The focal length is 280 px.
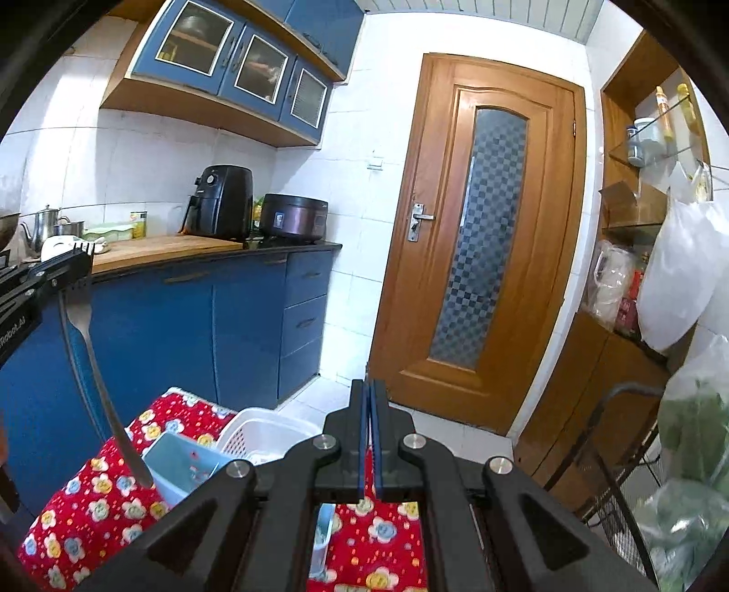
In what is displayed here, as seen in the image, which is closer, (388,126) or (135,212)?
(135,212)

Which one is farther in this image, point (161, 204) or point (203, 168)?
point (203, 168)

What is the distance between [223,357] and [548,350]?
1406 millimetres

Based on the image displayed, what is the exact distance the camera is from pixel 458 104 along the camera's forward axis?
0.998 metres

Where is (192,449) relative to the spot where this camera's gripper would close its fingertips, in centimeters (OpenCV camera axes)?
(-18.6, 10.5, 10.3)

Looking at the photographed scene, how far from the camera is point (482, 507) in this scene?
5.8 cm

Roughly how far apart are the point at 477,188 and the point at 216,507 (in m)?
1.340

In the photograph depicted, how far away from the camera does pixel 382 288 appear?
53.89 inches

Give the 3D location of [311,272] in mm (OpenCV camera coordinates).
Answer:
(-252, -204, 1272)

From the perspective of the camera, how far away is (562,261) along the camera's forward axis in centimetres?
103.5

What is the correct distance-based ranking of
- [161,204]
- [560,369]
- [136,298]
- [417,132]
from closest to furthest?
1. [136,298]
2. [161,204]
3. [560,369]
4. [417,132]

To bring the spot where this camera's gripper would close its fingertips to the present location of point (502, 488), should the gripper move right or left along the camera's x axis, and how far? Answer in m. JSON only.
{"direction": "right", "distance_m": 0.034}

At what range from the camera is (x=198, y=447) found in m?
0.231

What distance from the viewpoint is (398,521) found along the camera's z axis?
12.31 inches

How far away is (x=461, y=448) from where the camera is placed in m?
1.233

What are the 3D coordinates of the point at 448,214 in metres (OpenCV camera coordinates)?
(0.375, -0.465, 1.173)

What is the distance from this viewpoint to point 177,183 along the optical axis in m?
0.909

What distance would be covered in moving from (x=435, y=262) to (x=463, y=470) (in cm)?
125.5

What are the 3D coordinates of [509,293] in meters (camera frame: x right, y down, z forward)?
(0.662, -0.104, 1.168)

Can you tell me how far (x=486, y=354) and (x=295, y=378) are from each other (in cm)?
97.8

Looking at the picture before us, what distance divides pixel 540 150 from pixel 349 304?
126.4 cm

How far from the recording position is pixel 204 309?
734 mm

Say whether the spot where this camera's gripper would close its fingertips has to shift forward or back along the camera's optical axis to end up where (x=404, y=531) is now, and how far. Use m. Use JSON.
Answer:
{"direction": "forward", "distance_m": 0.167}

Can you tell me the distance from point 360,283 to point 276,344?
53.5 centimetres

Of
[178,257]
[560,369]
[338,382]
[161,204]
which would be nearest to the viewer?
[178,257]

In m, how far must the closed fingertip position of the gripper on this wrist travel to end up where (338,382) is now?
1.571
